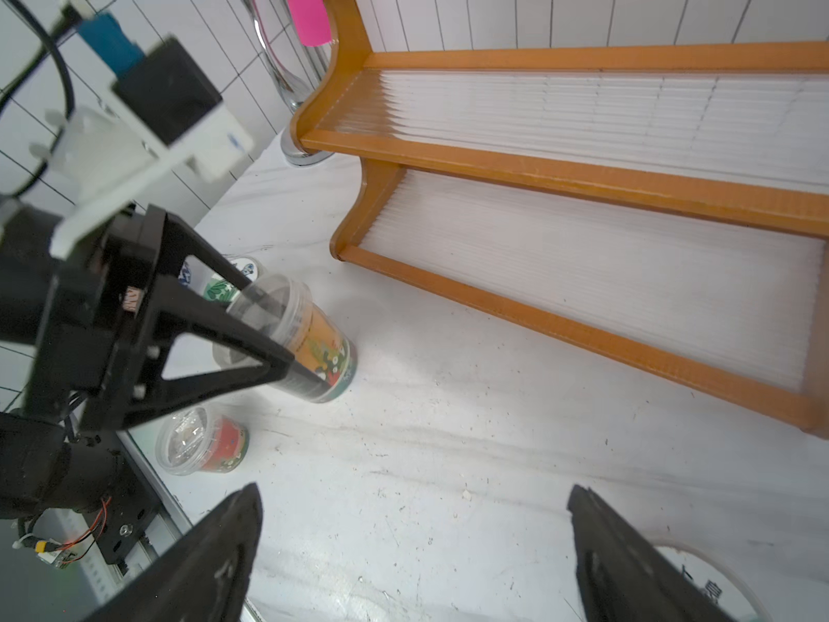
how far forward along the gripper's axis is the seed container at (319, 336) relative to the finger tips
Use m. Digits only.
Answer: 0.216
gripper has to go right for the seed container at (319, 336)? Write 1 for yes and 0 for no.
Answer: 0
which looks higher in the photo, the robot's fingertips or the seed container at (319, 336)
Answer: the seed container at (319, 336)
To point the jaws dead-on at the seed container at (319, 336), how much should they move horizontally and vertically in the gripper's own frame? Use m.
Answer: left by 0.088 and down by 0.075
